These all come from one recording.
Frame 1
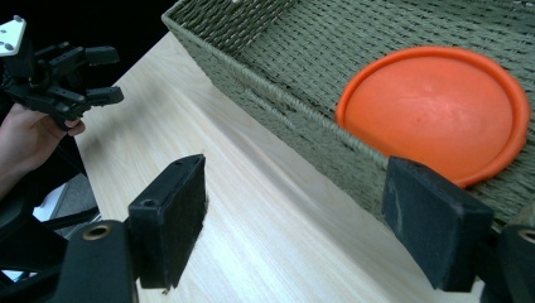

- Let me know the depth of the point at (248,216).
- Its depth is about 29.4 centimetres.
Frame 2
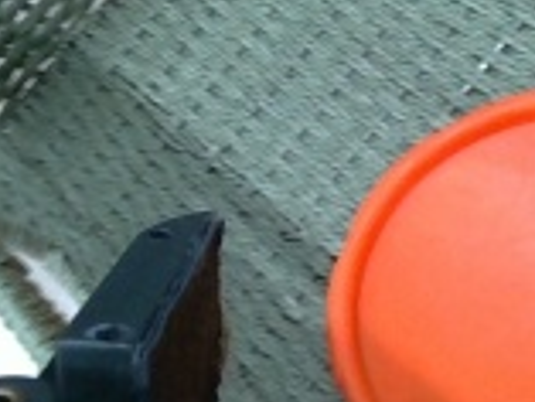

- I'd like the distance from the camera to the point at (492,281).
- About 21.9 centimetres from the camera.
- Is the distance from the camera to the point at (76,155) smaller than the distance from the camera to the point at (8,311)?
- No.
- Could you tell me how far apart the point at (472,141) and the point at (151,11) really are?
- approx 19.1 centimetres
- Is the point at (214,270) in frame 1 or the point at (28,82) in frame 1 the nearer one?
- The point at (214,270) in frame 1, it seems.
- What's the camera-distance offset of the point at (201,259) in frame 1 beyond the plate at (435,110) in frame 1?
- 5.5 centimetres.
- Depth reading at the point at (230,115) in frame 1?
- 37.8 centimetres or so.
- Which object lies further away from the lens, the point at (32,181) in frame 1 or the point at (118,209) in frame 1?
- The point at (32,181) in frame 1, it's more distant.
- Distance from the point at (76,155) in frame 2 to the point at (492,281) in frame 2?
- Approximately 20.9 centimetres.
